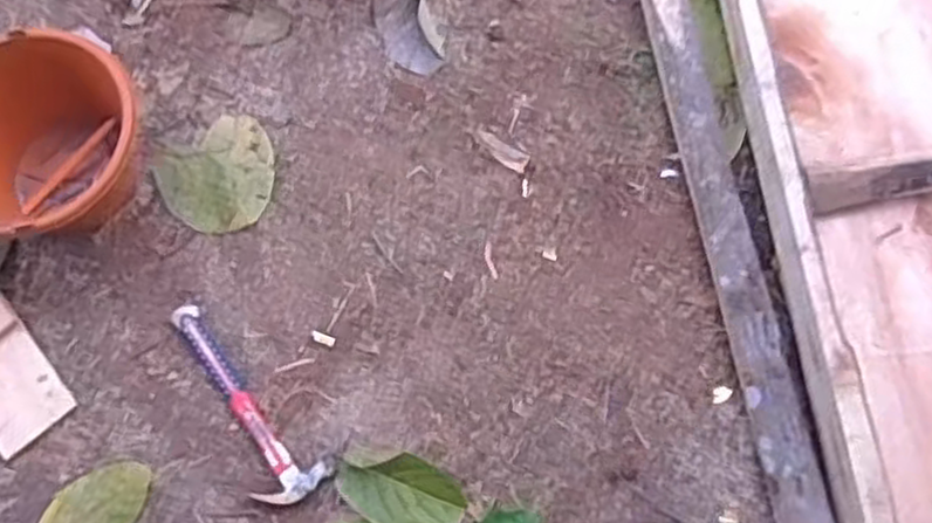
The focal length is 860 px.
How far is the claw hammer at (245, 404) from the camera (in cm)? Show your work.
Edge pixels: (170, 316), (318, 488)
Real size across the line of sight ~ 26.9 cm
Apparent size = sqrt((318 - 170)**2 + (488 - 316)**2) = 227 px
Distance = focal length * real size / apparent size = 860 * 26.9 / 227 = 101.9 cm
